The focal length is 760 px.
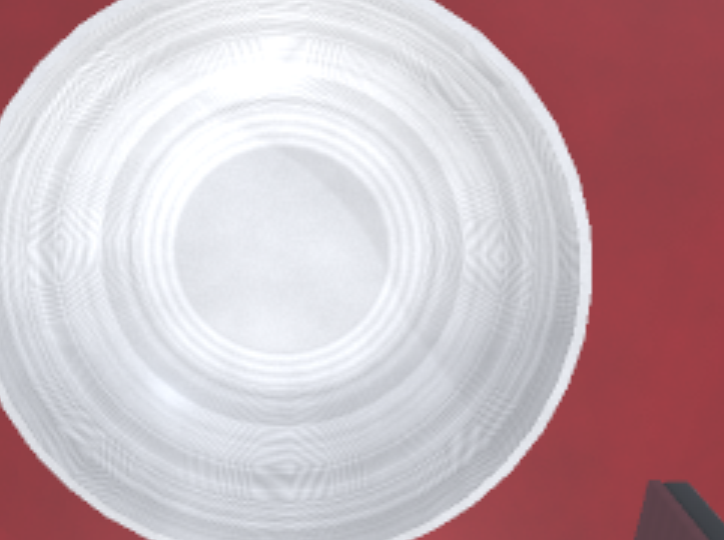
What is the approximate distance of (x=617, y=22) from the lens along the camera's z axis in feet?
0.678

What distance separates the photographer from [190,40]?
180 millimetres

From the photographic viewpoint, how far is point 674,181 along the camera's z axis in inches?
8.61

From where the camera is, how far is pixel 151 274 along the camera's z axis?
213 mm

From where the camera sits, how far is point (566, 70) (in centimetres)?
21.0

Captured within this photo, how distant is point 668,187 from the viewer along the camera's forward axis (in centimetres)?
21.9

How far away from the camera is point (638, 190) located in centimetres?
21.9

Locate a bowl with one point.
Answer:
(277,262)
